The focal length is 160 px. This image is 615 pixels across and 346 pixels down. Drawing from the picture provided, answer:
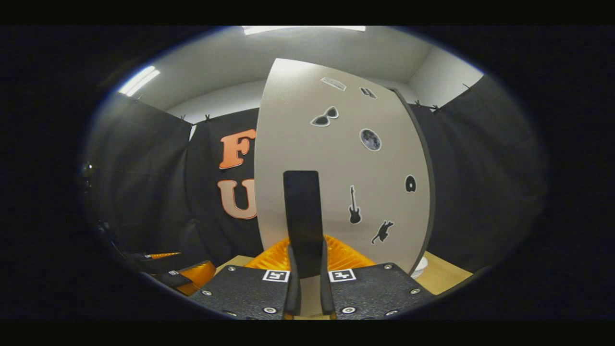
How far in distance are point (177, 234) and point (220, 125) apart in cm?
94.1

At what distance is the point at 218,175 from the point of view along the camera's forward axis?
2.997ft

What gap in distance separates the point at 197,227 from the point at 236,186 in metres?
0.431

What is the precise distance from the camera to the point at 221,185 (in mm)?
913

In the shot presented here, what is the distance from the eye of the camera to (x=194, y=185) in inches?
34.02

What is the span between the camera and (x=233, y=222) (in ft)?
3.033

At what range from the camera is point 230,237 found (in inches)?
36.36

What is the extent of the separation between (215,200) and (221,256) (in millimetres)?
440

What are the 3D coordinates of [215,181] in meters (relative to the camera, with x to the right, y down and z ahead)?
(-0.566, -0.045, 0.906)

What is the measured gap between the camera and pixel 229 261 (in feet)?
2.779

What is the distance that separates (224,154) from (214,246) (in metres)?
0.702

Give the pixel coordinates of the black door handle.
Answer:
[301,216]

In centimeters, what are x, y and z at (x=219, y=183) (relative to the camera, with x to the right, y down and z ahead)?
(-53.5, -3.1, 91.2)

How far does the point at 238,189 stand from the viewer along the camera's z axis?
92.4 centimetres

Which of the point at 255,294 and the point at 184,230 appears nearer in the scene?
the point at 255,294

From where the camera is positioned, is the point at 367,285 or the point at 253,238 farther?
the point at 253,238

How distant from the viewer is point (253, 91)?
4.794 ft
